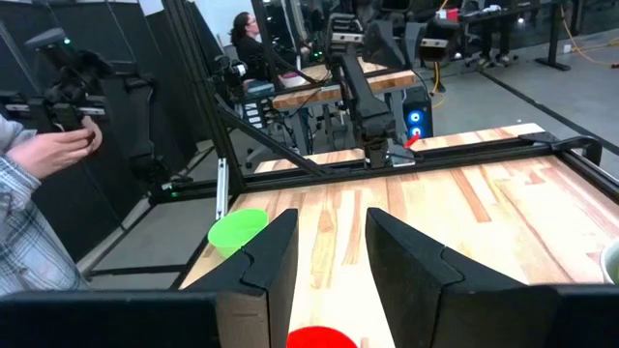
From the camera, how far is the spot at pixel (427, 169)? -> 728 mm
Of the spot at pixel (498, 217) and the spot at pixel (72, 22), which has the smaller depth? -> The spot at pixel (498, 217)
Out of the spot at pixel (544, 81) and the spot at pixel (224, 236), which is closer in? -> The spot at pixel (224, 236)
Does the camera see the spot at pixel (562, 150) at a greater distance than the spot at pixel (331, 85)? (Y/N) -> N
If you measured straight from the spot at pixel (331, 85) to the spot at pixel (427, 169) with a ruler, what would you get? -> 1264 mm
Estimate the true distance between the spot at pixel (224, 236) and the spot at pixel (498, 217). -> 499 mm
